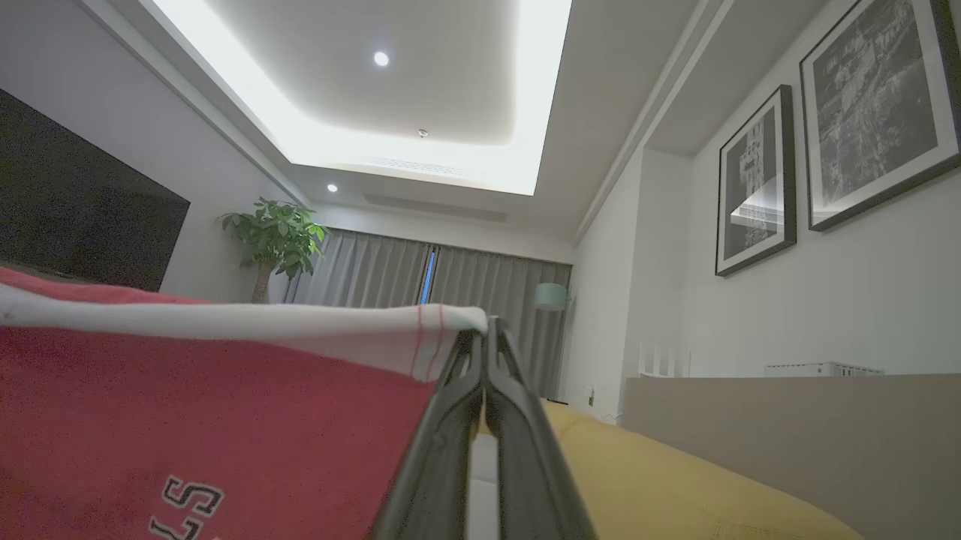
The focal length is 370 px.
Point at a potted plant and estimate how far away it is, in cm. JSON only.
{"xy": [275, 231], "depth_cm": 310.3}
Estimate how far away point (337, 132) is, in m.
2.867
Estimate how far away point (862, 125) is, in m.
0.927
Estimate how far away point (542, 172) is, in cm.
286.0
